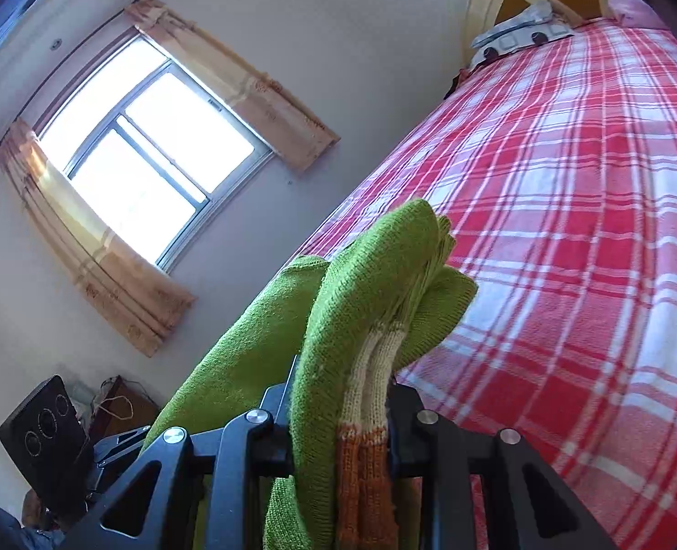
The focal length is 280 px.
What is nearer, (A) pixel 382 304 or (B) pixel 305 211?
(A) pixel 382 304

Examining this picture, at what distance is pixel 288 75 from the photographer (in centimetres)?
120.2

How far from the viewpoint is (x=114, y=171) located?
41.89 inches

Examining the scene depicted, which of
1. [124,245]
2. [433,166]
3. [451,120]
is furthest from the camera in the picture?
[124,245]

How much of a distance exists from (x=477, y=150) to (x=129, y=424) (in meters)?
1.760

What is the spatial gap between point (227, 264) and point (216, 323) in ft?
1.027

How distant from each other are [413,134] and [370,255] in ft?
2.623

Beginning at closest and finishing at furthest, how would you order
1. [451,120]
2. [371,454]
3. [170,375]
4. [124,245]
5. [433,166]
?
[371,454]
[433,166]
[451,120]
[124,245]
[170,375]

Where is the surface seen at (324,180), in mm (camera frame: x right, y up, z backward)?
(-73, 485, -1377)

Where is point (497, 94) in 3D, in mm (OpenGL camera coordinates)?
(384, 446, -489)

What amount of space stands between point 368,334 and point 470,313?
0.132 meters

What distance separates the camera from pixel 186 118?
115.9 centimetres

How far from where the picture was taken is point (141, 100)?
3.397 feet

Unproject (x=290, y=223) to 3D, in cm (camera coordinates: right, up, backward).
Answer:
(-23.8, 26.1, -137.0)

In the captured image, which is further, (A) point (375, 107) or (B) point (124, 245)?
(A) point (375, 107)

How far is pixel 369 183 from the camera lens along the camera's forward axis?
642mm

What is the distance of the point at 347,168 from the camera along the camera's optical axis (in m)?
1.396

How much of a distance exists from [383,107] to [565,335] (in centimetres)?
165.1

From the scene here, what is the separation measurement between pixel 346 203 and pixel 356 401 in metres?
0.618

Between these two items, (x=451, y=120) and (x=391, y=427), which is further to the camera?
(x=451, y=120)

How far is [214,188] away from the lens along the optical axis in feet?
4.190

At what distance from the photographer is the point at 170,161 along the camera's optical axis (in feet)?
3.839

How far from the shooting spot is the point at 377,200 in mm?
517
